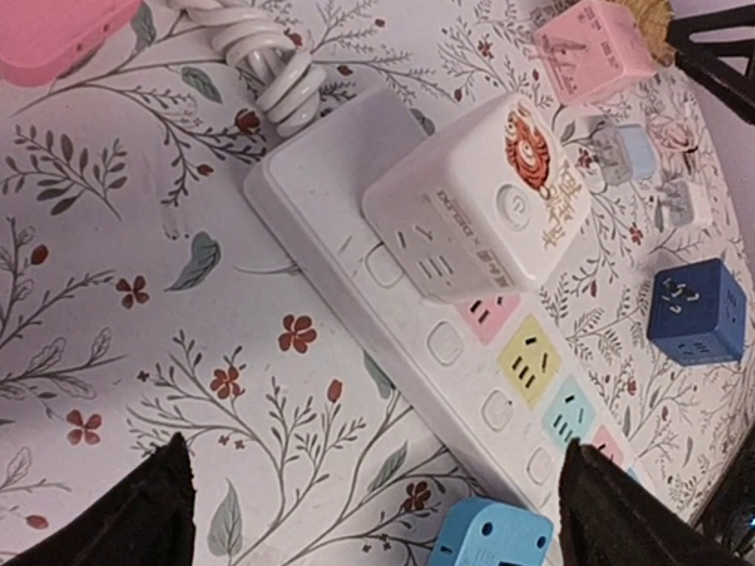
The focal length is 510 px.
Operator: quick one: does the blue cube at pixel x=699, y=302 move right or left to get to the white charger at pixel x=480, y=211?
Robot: Left
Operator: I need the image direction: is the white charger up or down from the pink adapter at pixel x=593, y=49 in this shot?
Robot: Down
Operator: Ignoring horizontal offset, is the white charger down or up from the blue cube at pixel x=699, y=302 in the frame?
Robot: Up
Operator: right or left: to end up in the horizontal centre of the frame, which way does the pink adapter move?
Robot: Left
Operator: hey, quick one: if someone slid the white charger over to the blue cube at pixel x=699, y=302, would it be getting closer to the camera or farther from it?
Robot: Farther
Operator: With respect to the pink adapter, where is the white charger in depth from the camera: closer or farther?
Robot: Closer
